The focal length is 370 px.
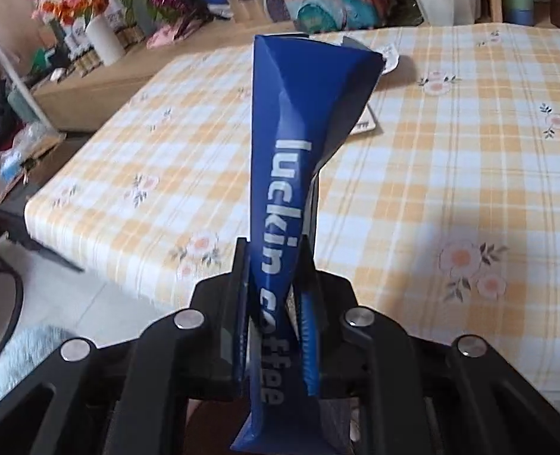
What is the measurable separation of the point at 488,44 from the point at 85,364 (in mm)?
643

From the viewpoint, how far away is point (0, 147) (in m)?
1.442

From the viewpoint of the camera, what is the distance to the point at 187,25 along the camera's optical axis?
3.455ft

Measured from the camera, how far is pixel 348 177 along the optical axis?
401 millimetres

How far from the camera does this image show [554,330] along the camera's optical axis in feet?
0.730

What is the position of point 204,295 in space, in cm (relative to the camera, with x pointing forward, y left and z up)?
(9.5, 2.0, -1.9)

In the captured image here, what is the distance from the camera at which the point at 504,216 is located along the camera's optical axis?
30.1cm

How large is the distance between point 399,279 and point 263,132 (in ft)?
0.805

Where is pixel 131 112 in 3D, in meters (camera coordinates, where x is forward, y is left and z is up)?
(0.716, 0.321, 0.240)

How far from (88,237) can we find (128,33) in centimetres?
114.7

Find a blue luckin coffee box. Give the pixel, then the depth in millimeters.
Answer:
[290,230], 93 millimeters

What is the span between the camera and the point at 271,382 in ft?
0.320

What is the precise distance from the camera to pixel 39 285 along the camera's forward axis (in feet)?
4.014

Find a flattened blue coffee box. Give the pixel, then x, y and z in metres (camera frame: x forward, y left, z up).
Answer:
[299, 157], at (0.093, -0.005, 0.018)

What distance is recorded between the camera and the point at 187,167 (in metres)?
0.512

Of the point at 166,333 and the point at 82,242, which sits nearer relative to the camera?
the point at 166,333

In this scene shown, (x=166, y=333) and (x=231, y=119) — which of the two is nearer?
(x=166, y=333)

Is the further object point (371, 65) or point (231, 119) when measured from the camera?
point (231, 119)

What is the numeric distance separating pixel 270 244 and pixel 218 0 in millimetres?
1172
